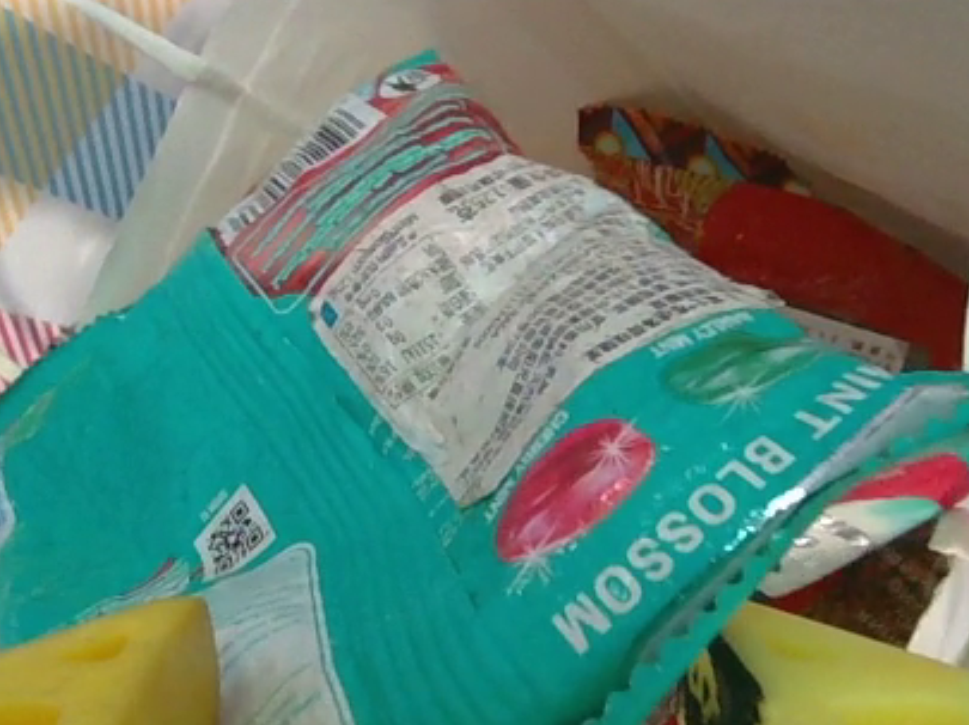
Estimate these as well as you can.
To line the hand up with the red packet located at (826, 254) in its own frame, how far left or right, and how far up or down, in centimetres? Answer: right 10.7, then down 3.2
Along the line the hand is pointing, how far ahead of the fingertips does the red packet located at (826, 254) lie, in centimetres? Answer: 16.9
